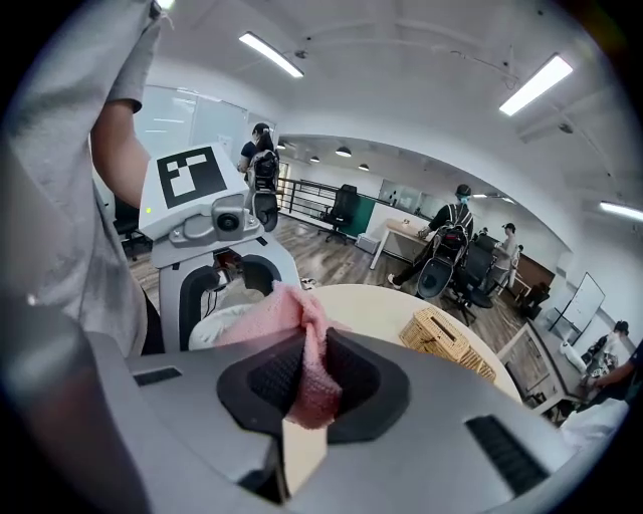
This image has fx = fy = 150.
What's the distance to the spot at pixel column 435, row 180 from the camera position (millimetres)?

3170mm from the camera.

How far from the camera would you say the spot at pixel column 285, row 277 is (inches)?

The depth is 5.2in.

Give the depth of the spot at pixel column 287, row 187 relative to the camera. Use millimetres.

Depth: 4002mm.

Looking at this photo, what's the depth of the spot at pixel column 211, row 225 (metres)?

It's roughly 0.110m from the lens.

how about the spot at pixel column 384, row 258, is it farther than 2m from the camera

Yep

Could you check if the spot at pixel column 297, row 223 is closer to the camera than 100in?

Nope

